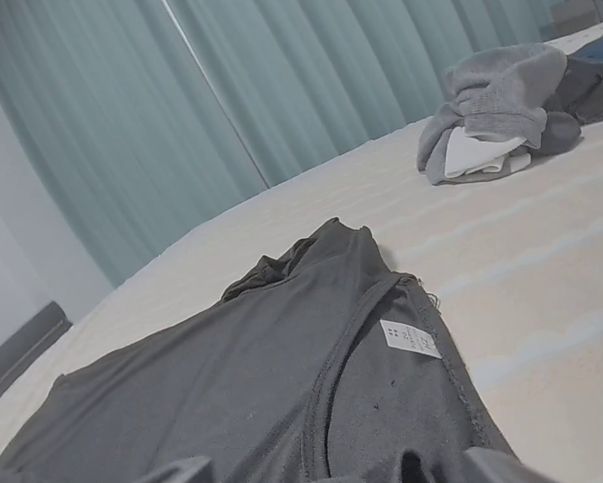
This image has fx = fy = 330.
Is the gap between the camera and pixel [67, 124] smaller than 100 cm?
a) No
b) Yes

a) No

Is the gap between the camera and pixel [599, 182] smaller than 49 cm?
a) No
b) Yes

b) Yes

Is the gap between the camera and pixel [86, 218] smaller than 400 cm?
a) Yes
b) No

a) Yes

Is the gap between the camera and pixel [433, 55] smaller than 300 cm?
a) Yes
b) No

a) Yes

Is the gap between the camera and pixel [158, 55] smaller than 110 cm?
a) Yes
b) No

b) No

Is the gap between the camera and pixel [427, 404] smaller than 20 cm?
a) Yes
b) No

a) Yes

